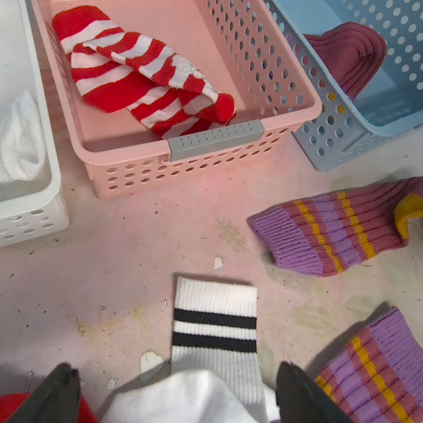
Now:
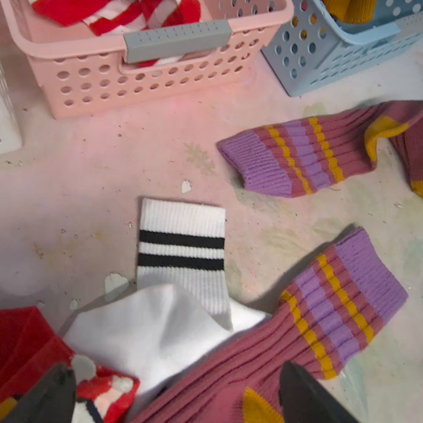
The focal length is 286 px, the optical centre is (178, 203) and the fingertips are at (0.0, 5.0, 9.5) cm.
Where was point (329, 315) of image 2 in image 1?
[365, 403]
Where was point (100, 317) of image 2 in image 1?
[137, 401]
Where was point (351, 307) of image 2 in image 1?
[389, 396]
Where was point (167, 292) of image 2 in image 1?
[202, 379]
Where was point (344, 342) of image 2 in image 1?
out of view
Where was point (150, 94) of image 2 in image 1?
[185, 175]
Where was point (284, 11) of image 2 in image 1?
[313, 107]
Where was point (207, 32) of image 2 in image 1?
[242, 133]
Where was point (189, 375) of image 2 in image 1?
out of view
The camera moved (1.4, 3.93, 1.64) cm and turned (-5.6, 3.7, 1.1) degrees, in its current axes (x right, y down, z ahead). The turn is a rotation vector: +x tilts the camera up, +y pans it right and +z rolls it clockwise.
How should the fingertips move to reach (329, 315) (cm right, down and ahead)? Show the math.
Match in image 1: (365, 403)
Lens distortion: small, but non-square pixels can throw off triangulation
Depth by eye: about 24.1 cm
Right of the camera: about 12.7 cm
Down from the camera: about 8.8 cm
From the fingertips = (right, down, depth) - fingertips = (12.7, 8.8, 24.1) - (0.0, 5.0, 9.5) = (12.7, 3.8, 14.6) cm
Would the fingertips close on that exact spot? no
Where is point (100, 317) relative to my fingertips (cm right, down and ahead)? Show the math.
Match in image 1: (137, 401)
Lens distortion: small, but non-square pixels can throw off triangulation
Depth by eye: about 20.5 cm
Right of the camera: about -5.6 cm
Down from the camera: about 7.6 cm
From the fingertips = (right, down, depth) - fingertips = (-5.6, 7.6, 20.5) - (0.0, 5.0, 9.5) = (-5.6, 2.6, 11.0) cm
Would the fingertips close on that exact spot? no
